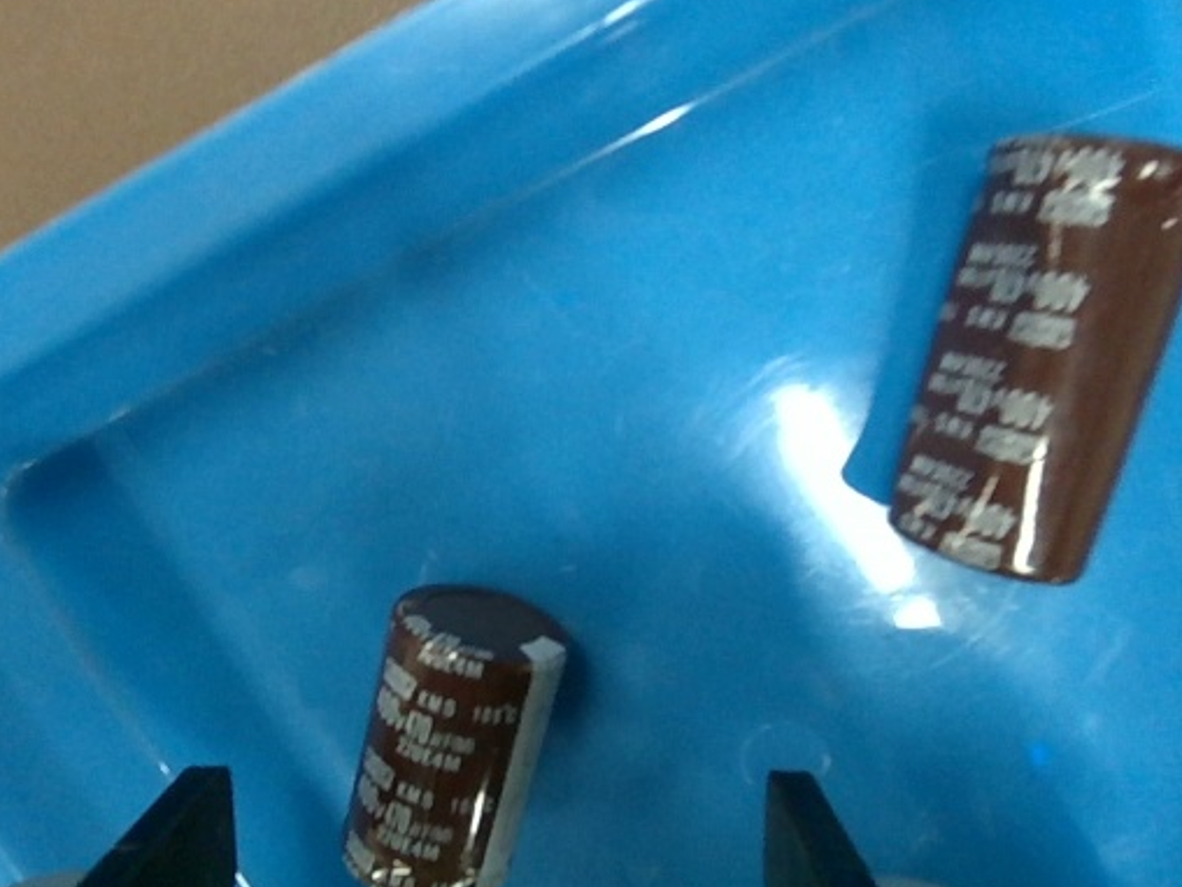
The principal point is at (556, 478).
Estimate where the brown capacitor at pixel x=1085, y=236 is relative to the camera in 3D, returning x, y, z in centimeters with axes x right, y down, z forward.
7.0, -3.2, 11.9

